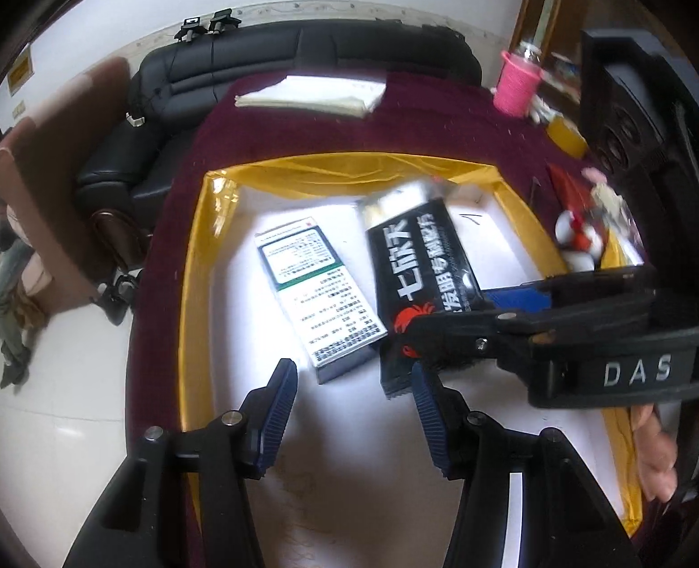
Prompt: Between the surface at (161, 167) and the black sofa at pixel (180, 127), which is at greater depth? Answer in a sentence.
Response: The black sofa at pixel (180, 127) is the more distant one.

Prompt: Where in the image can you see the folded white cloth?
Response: (310, 97)

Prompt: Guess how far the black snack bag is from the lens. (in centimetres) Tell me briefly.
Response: Maybe 12.4 cm.

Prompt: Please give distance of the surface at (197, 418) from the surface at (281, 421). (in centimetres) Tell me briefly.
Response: Somewhere around 4.0 cm.

